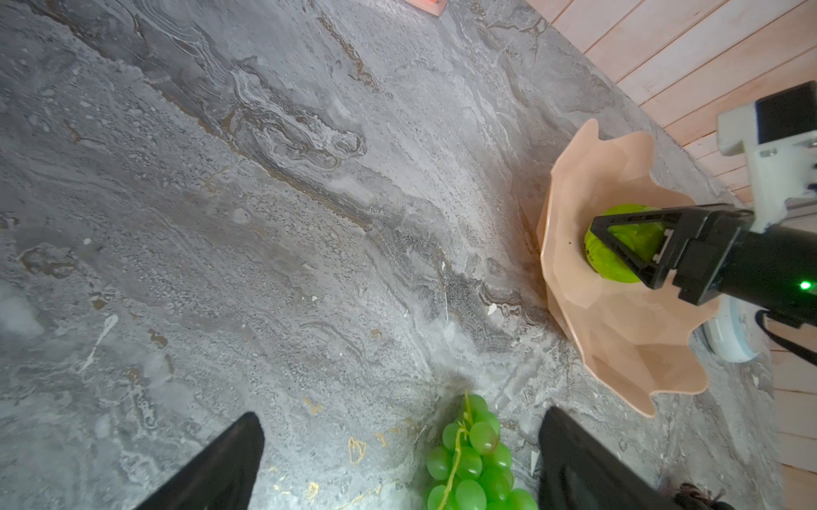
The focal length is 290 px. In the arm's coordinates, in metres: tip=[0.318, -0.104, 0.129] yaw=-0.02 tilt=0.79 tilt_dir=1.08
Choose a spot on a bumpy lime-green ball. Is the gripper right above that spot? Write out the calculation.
Bumpy lime-green ball: at (642, 236)
Where the gripper would land: (331, 374)
Offset right in the picture ≈ 0.242 m
Offset up in the picture ≈ 0.101 m
Picture right, in the arm's axes = (cos(yaw), sin(yaw)) = (cos(-0.02), sin(-0.02)) = (1.000, -0.020)
Picture up, in the arm's axes = (-sin(yaw), cos(yaw)) = (0.020, 1.000)
Move = offset right × picture right + offset up × picture up = 0.242 × (1.000, -0.020) + 0.101 × (0.020, 1.000) = (0.244, 0.096) m
Goal = tip + move = (0.318, -0.104) + (0.244, 0.096) = (0.562, -0.008) m
Distance to move = √(0.244² + 0.096²) = 0.262 m
Lined up (within 0.02 m)? 0.262 ≥ 0.02, so no
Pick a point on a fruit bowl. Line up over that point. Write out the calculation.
Fruit bowl: at (628, 324)
Where the gripper would land: (331, 374)
Offset right in the picture ≈ 0.304 m
Offset up in the picture ≈ 0.032 m
Picture right, in the arm's axes = (cos(yaw), sin(yaw)) = (cos(-0.02), sin(-0.02)) = (1.000, -0.020)
Picture up, in the arm's axes = (-sin(yaw), cos(yaw)) = (0.020, 1.000)
Move = offset right × picture right + offset up × picture up = 0.304 × (1.000, -0.020) + 0.032 × (0.020, 1.000) = (0.305, 0.026) m
Goal = tip + move = (0.318, -0.104) + (0.305, 0.026) = (0.623, -0.078) m
Distance to move = √(0.305² + 0.026²) = 0.306 m
Lined up before the move (within 0.02 m)? 0.306 ≥ 0.02, so no
